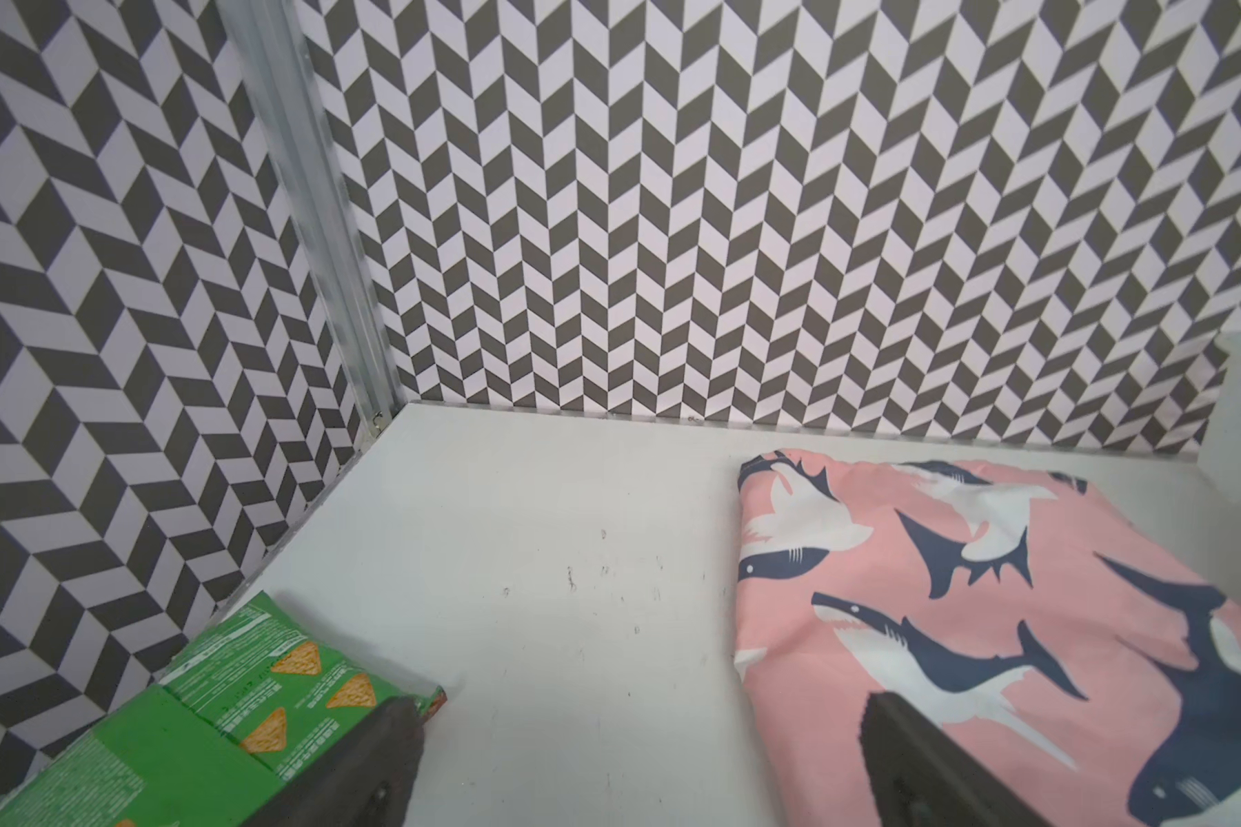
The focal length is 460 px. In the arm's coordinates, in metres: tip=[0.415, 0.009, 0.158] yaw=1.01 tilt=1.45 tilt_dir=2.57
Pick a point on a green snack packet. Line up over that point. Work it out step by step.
Green snack packet: pixel (218, 705)
Where the gripper would land: below the image
Offset right in the image: about -0.182 m
Offset up in the image: about 0.066 m
Image right, in the arm's axes = (cos(yaw), sin(yaw)) = (cos(1.01), sin(1.01)) = (0.532, 0.847)
Image up, in the arm's axes = (-sin(yaw), cos(yaw)) = (-0.847, 0.532)
Move = offset right * image right + offset up * image up = -0.182 * (0.532, 0.847) + 0.066 * (-0.847, 0.532) = (-0.153, -0.119) m
New position = tip + move = (0.415, 0.009) + (-0.153, -0.119) = (0.262, -0.110) m
Length of the move = sqrt((-0.153)^2 + (-0.119)^2) = 0.194 m
Lined up already (within 0.02 m)? 0.194 >= 0.02, so no
